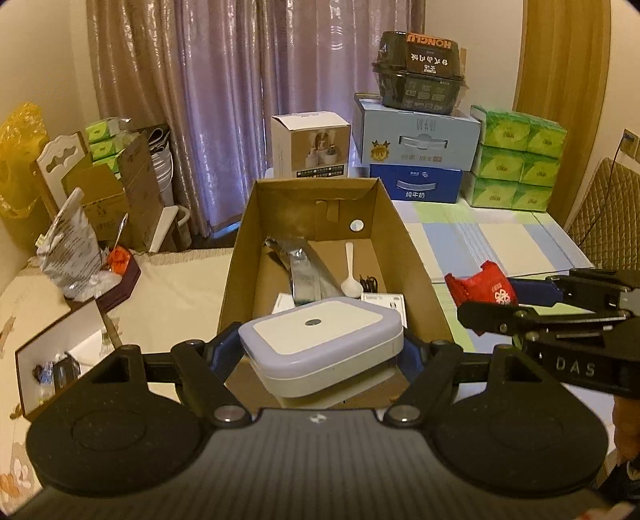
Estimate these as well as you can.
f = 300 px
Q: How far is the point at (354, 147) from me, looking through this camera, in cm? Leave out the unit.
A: 66.6
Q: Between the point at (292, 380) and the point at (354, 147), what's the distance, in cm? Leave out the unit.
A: 65.0
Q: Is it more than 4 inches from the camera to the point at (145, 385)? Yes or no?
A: No.
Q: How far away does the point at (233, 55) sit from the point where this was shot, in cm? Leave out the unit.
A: 120.8
